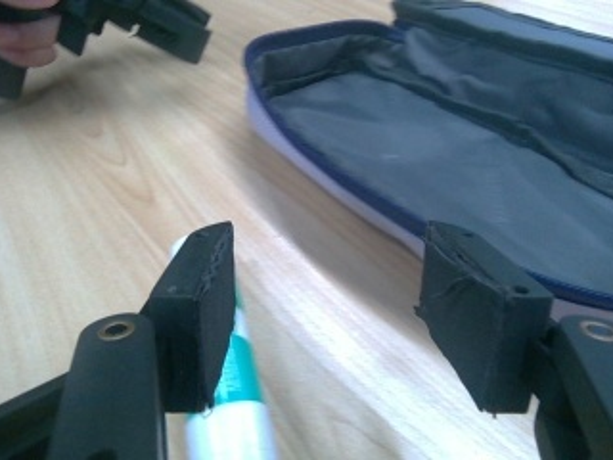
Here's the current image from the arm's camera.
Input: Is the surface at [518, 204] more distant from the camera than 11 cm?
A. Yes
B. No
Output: A
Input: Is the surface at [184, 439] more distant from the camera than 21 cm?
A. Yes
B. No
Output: B
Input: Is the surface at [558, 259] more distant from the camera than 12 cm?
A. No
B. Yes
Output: B
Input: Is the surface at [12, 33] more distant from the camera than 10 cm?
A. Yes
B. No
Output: A
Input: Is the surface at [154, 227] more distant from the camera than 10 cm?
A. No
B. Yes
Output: B
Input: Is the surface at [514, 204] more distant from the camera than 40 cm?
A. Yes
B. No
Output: B
